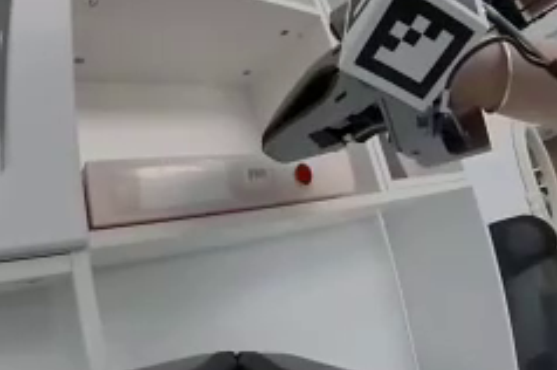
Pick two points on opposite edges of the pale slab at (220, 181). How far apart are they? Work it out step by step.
Real size ~ 5.6 cm
Edge pixels: (220, 154), (222, 213)
Size in pixels = sqrt((222 - 220)**2 + (213 - 154)**2) = 59 px
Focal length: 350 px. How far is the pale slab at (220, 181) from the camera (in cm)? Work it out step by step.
Depth = focal length * real size / size in pixels = 350 * 5.6 / 59 = 33.2 cm
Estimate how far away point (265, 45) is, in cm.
57.2
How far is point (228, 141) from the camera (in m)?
0.635
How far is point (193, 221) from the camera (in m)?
0.316
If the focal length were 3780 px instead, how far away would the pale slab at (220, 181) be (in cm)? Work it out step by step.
Depth = focal length * real size / size in pixels = 3780 * 5.6 / 59 = 358.8 cm
